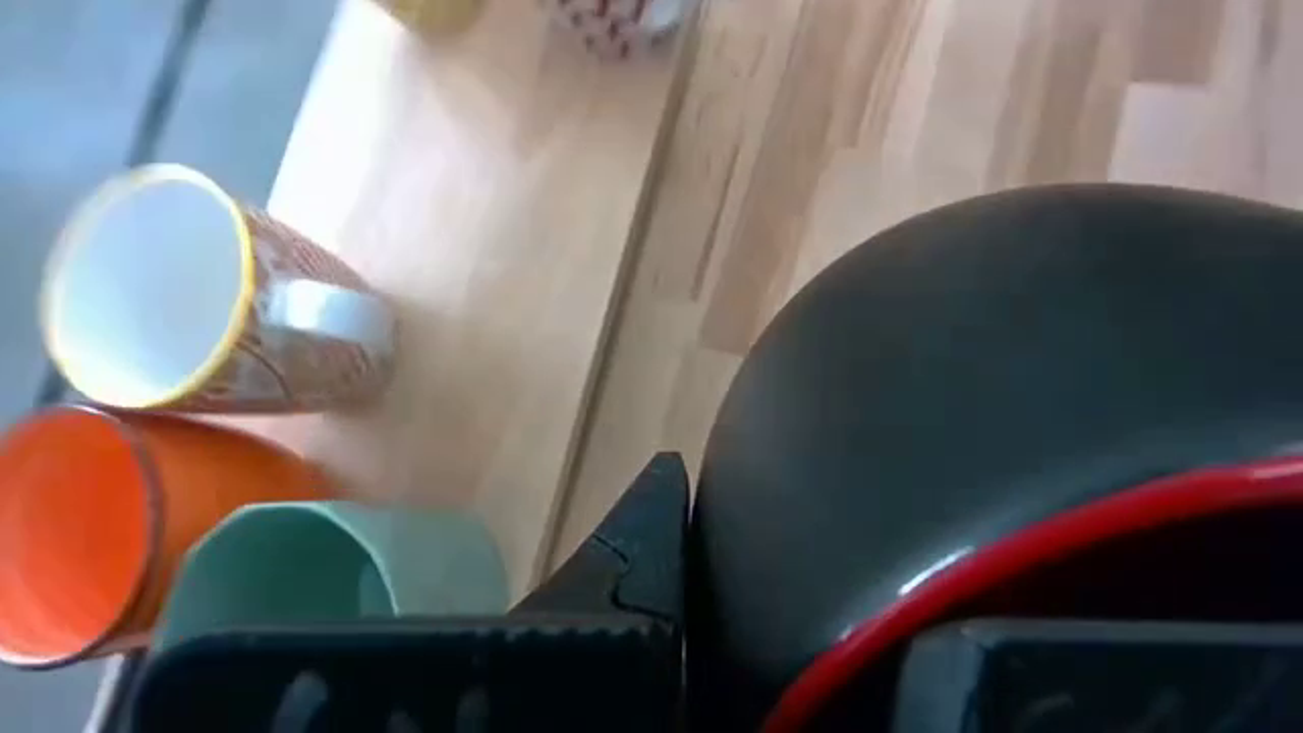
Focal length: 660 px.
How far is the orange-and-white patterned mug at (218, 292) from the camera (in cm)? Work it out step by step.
True size ≈ 7.9 cm
Endpoints: (215, 411), (221, 187)
Apparent size = √((221 - 215)² + (411 - 187)²) = 224 px
Distance from the camera = focal length · true size / apparent size = 660 · 7.9 / 224 = 23.3 cm
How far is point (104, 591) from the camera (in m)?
0.23
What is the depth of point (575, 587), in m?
0.06
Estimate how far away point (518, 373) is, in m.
0.31
